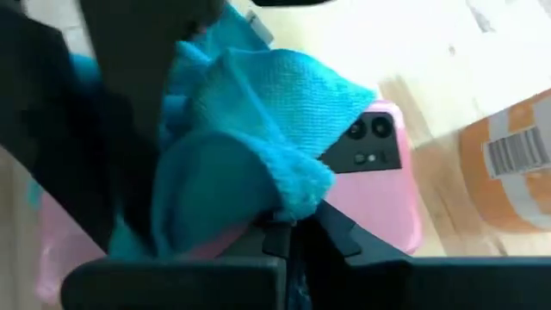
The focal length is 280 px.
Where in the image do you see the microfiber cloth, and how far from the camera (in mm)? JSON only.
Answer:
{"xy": [257, 129], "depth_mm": 93}

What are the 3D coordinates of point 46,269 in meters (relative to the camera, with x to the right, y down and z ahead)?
(-0.083, 0.041, 0.101)

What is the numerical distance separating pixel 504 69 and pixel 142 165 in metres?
0.286

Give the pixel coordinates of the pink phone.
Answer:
[378,186]

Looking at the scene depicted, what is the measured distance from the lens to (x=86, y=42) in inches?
5.17

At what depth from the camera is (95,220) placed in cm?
8.9

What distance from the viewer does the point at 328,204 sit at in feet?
0.293

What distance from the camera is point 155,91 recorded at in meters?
0.077

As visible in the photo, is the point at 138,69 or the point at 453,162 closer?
the point at 138,69

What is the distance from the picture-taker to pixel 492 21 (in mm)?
254

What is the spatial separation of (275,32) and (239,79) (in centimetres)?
8.7

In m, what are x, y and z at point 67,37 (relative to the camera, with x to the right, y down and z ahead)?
(-0.096, -0.055, 0.130)

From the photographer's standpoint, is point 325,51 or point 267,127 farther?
point 325,51

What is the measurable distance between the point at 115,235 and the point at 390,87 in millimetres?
174

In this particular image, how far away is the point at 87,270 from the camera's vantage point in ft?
0.112

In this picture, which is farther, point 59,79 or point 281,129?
point 281,129

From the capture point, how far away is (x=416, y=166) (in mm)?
170

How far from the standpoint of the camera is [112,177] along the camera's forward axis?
0.085m

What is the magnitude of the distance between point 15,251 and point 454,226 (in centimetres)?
20.8
